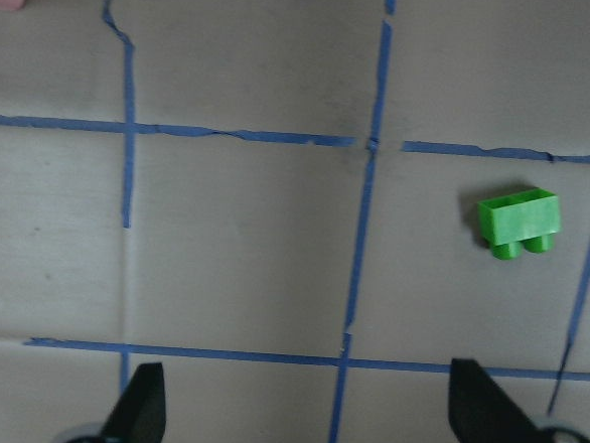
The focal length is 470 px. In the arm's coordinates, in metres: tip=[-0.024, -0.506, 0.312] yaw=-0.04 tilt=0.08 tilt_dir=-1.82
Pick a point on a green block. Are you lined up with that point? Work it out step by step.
Green block: pixel (526, 217)
Going straight down, the gripper lands at: (287, 208)
Gap right in the image ≈ 0.224 m
Gap up in the image ≈ -0.006 m
Image right, in the arm's axes = (cos(yaw), sin(yaw)) = (cos(-0.04), sin(-0.04)) = (0.999, -0.040)
Image up, in the arm's axes = (-sin(yaw), cos(yaw)) = (0.040, 0.999)
Move = gap right * image right + gap up * image up = 0.224 * (0.999, -0.040) + (-0.006) * (0.040, 0.999) = (0.224, -0.015) m
New position = tip + move = (-0.024, -0.506) + (0.224, -0.015) = (0.200, -0.521) m
Length of the move = sqrt(0.224^2 + (-0.015)^2) = 0.225 m
Lined up (within 0.02 m)? 0.225 >= 0.02, so no
